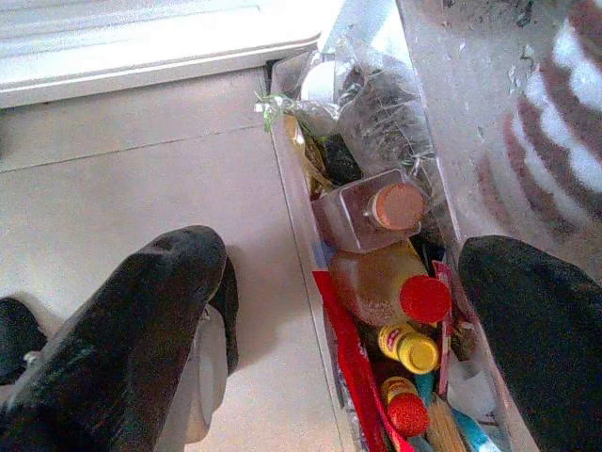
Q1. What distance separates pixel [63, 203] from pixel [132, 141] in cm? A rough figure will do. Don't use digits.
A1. fourteen centimetres

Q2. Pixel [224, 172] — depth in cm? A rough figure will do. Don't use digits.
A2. sixty-four centimetres

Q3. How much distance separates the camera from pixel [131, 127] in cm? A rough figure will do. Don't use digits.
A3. sixty-one centimetres

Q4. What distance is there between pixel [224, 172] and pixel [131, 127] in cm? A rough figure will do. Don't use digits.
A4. sixteen centimetres

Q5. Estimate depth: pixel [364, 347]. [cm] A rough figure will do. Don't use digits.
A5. thirty-five centimetres

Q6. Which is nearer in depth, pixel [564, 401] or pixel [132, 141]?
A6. pixel [564, 401]

